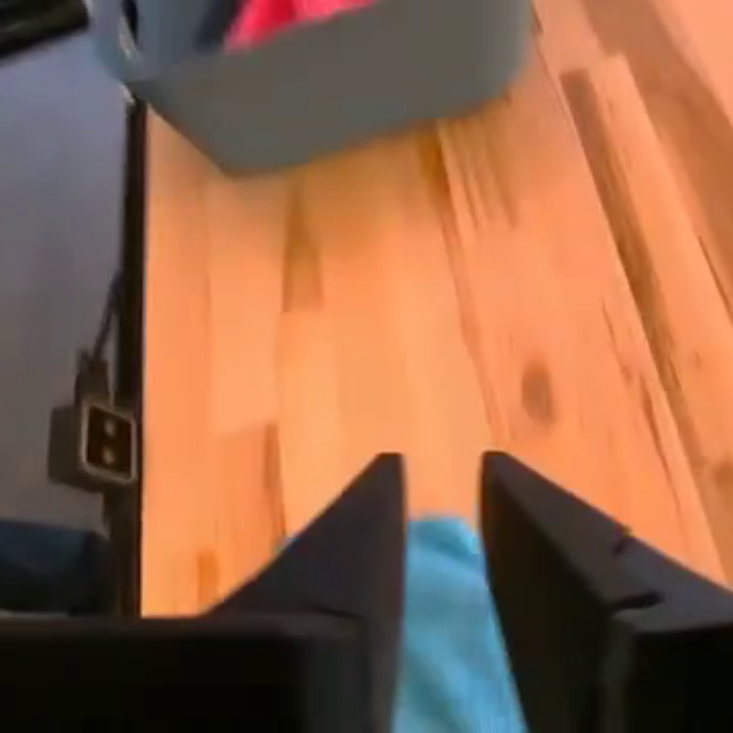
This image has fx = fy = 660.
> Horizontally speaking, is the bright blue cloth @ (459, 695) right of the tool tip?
yes
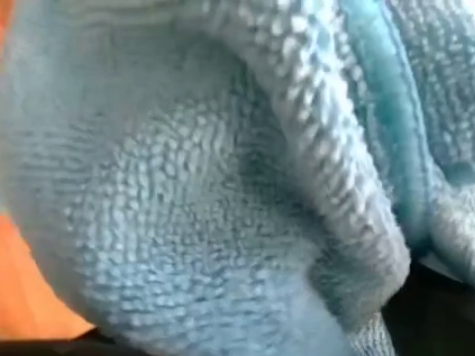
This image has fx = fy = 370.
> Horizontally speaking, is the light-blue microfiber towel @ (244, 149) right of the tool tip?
no
